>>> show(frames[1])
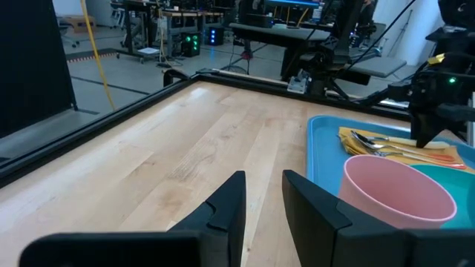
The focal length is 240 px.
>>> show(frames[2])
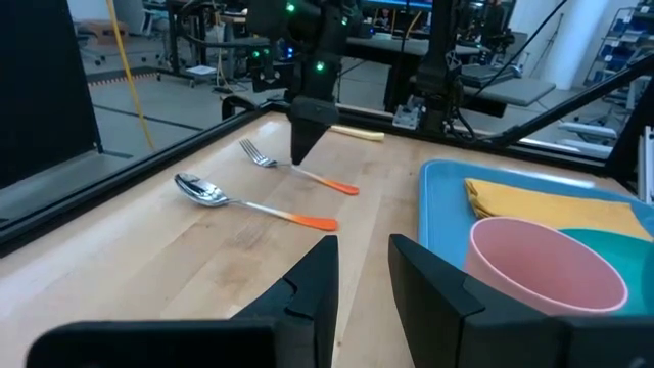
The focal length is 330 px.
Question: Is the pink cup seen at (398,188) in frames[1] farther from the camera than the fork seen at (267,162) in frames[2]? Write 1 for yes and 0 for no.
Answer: 0

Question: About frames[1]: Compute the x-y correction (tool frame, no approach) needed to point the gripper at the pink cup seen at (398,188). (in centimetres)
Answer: right 14.1, down 7.0

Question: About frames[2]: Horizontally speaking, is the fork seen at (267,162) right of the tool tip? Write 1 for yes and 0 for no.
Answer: 0

